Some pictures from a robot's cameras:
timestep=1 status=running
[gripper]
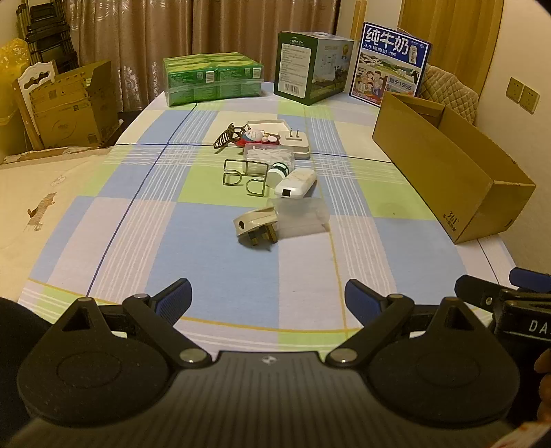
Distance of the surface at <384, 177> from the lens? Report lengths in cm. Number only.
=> 46.0
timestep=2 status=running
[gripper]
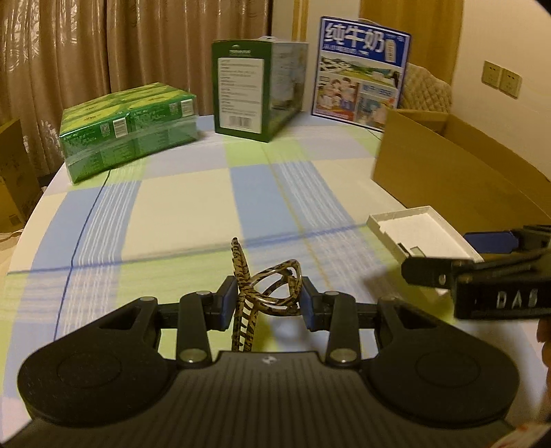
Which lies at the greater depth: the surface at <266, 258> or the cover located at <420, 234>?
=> surface at <266, 258>
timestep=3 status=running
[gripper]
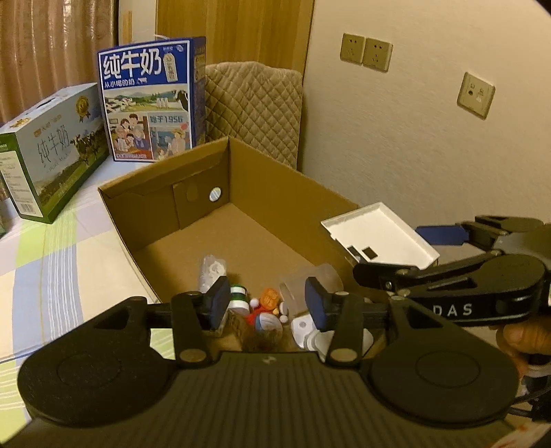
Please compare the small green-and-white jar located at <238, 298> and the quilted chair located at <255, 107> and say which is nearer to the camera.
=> small green-and-white jar
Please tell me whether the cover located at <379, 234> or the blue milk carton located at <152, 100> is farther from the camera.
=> blue milk carton
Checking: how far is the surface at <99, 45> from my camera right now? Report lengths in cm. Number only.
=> 87.4
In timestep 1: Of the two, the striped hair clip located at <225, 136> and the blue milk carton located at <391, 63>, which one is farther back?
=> blue milk carton
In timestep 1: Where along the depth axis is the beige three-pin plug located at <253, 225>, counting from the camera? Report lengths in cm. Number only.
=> 28.7
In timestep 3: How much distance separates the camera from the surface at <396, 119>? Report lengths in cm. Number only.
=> 61.0
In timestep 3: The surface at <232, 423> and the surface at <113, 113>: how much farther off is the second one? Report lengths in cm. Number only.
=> 42.4
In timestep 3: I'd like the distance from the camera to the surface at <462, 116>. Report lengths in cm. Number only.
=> 45.4
